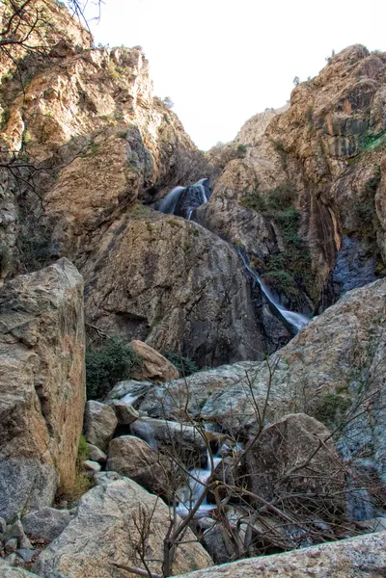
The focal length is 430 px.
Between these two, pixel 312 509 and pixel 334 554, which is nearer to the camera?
pixel 334 554

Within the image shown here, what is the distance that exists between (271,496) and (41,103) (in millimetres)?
23186

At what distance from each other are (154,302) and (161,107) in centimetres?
2474

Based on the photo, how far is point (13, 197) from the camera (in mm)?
20375

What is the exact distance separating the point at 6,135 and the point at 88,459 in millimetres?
18649

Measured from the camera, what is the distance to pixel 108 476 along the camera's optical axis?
6.59 m

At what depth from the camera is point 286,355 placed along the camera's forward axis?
13109 mm

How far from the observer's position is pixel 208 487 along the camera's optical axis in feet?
11.8

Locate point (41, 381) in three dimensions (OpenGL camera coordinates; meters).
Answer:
(-2.18, -1.34, -6.17)

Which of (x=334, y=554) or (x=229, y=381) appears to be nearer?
(x=334, y=554)

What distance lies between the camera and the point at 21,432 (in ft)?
18.1

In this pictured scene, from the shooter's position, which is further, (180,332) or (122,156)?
(122,156)

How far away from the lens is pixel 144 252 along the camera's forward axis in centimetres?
2098

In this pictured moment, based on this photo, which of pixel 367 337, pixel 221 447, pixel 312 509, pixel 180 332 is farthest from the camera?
pixel 180 332

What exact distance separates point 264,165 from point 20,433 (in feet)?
90.1

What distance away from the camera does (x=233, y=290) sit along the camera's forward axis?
67.8 ft

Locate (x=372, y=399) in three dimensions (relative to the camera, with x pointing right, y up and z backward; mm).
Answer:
(3467, -2140, -8289)

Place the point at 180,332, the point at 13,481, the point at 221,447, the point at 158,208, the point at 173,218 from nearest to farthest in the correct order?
the point at 13,481
the point at 221,447
the point at 180,332
the point at 173,218
the point at 158,208

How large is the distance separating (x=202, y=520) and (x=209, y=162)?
111ft

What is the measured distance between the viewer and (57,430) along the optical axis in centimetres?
625

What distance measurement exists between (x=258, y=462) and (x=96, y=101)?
25588mm

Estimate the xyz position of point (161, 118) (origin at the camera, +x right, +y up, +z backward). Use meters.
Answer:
(-2.57, 14.04, -35.09)

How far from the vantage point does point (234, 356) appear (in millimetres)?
18859
